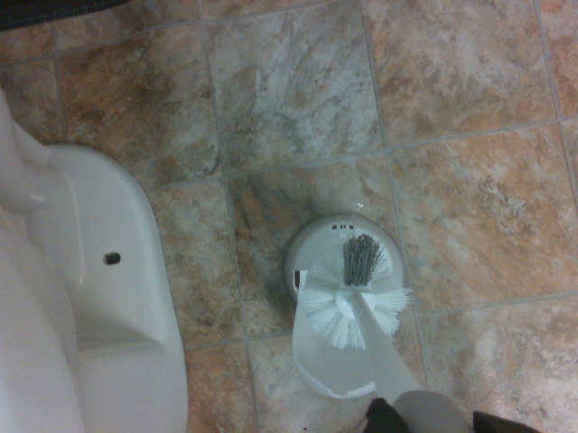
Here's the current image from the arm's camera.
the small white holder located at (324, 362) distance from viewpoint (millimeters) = 472
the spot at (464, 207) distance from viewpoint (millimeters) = 614
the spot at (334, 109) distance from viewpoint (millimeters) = 643
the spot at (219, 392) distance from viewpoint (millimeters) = 623
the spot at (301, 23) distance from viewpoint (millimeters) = 657
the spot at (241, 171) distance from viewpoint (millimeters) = 648
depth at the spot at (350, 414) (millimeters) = 606
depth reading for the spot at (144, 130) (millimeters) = 666
